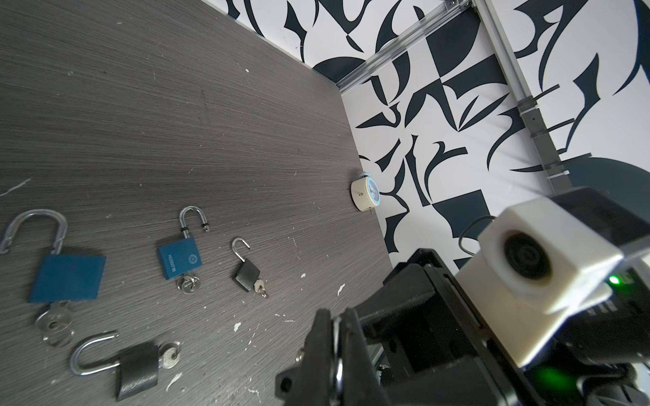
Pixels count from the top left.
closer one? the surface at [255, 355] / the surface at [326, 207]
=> surface at [255, 355]
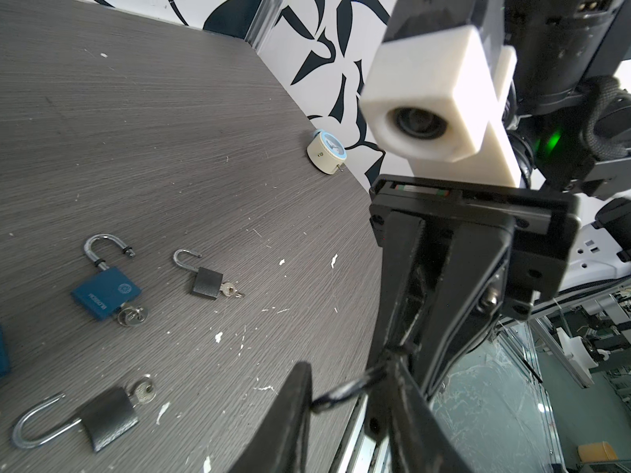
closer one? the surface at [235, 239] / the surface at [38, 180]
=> surface at [38, 180]
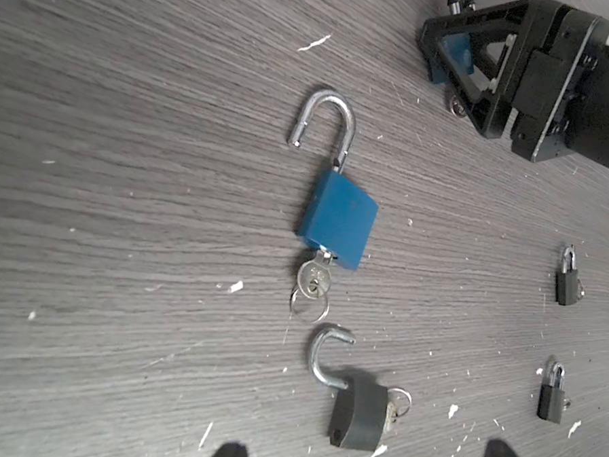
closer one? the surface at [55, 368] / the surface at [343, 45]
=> surface at [55, 368]
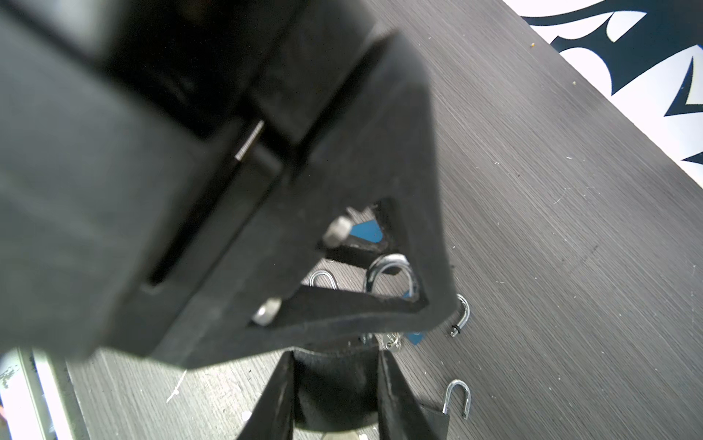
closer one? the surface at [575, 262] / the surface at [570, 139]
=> surface at [575, 262]
